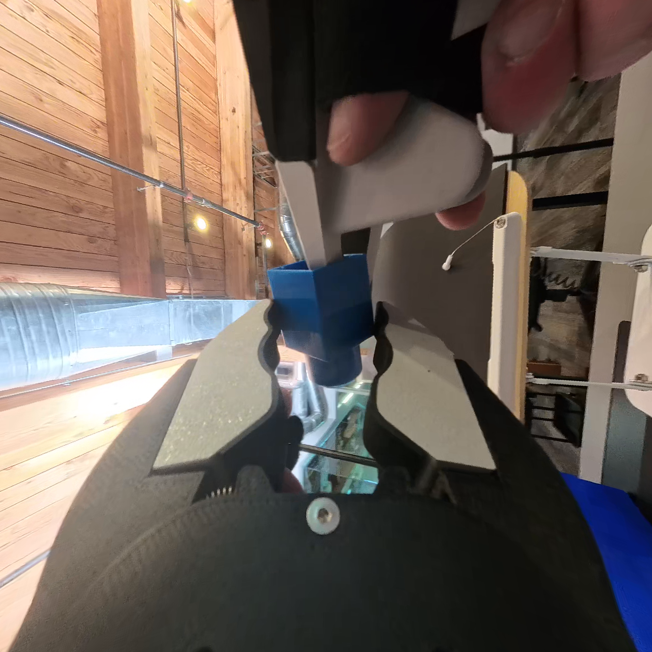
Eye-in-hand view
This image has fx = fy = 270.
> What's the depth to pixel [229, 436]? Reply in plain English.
About 2.6 inches.
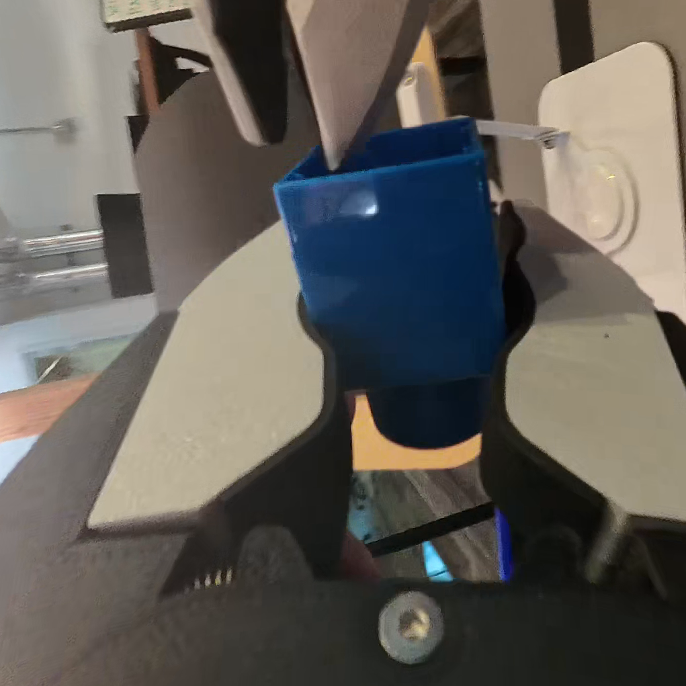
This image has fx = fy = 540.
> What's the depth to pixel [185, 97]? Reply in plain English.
About 18.8 inches.
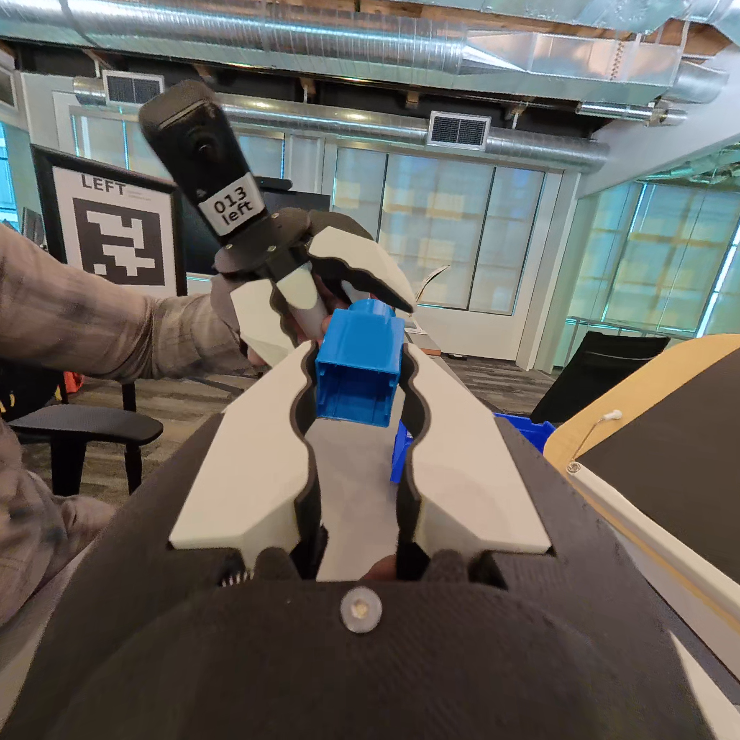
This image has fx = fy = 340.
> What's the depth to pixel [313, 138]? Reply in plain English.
About 178.2 inches.
